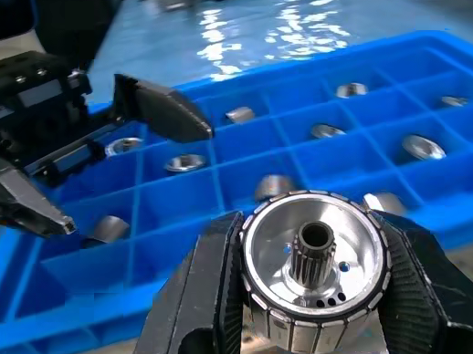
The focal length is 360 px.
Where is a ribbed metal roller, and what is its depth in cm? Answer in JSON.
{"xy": [317, 275], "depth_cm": 7.7}
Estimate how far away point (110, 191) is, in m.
0.282
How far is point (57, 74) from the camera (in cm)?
17.0
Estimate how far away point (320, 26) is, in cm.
55.1
